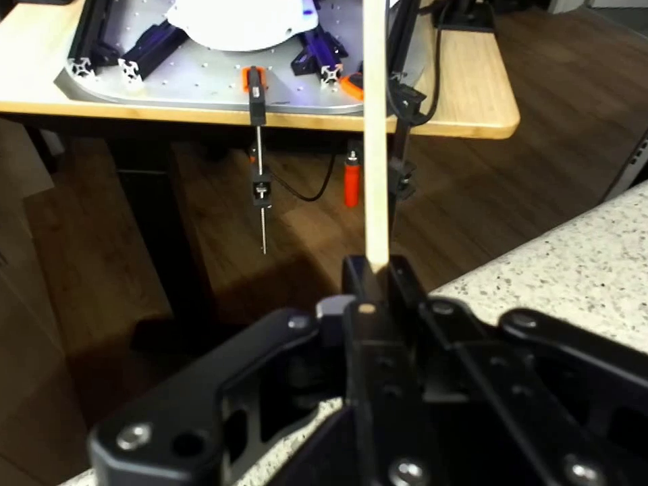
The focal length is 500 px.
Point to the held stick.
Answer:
(375, 136)

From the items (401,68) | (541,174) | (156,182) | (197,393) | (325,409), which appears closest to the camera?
(197,393)

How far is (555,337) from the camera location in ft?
0.386

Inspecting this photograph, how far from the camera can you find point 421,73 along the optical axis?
60.1cm

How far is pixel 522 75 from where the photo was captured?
2.068m

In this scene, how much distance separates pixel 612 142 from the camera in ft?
5.941

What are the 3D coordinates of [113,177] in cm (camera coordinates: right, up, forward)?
(-70.3, 22.0, 161.1)

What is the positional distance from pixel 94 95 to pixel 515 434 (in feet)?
1.985

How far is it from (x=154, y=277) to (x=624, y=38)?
7.361 ft

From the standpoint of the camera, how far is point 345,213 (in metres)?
1.554

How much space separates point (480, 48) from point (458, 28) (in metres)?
0.047

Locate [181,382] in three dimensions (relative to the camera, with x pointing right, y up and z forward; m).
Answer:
(-0.029, -0.028, 0.097)

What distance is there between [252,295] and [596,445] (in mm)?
1295

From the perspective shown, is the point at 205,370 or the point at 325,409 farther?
the point at 325,409

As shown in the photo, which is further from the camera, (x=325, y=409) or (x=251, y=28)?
(x=251, y=28)

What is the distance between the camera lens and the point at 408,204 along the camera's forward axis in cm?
159.2

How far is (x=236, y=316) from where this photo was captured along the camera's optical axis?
1.303m

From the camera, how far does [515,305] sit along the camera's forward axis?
0.343 meters
